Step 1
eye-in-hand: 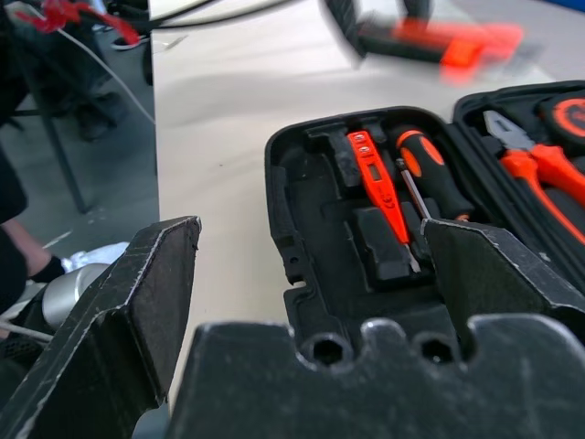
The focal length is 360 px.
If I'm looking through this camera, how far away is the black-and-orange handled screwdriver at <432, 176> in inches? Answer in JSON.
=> {"value_in": 9.5}
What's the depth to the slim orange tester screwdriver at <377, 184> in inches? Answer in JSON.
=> {"value_in": 9.4}
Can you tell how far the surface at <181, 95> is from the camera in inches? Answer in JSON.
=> {"value_in": 14.5}
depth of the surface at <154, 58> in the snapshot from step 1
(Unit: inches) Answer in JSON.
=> {"value_in": 16.7}
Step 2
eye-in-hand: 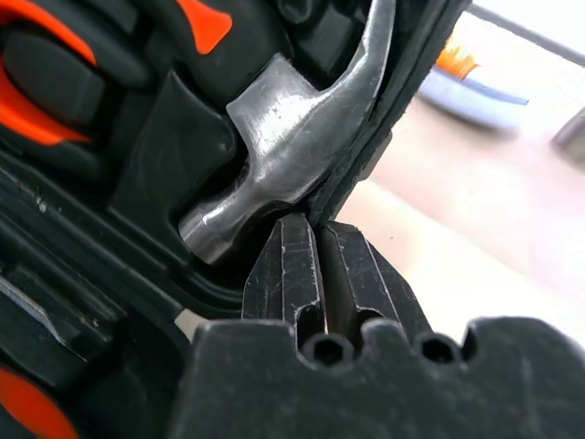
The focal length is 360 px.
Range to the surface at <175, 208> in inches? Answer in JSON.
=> {"value_in": 5.0}
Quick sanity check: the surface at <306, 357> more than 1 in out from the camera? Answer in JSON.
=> {"value": true}
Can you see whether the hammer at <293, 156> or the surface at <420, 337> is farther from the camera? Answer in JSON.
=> {"value": "hammer at <293, 156>"}
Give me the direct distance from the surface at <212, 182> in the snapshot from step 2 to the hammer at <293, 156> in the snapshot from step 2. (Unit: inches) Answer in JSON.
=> {"value_in": 1.3}
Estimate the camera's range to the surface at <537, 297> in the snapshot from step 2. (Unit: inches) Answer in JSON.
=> {"value_in": 8.6}
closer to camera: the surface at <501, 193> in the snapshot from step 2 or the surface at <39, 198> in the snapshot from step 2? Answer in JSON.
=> {"value": "surface at <39, 198> in the snapshot from step 2"}
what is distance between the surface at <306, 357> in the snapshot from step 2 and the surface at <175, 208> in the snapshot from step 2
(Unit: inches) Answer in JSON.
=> {"value_in": 3.3}
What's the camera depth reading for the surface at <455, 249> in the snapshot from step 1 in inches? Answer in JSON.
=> {"value_in": 3.3}
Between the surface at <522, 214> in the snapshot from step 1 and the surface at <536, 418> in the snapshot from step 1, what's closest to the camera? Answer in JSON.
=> {"value": "surface at <536, 418> in the snapshot from step 1"}
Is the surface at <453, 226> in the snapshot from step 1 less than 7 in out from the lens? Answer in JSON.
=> {"value": true}
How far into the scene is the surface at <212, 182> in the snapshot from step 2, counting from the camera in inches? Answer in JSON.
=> {"value_in": 4.8}
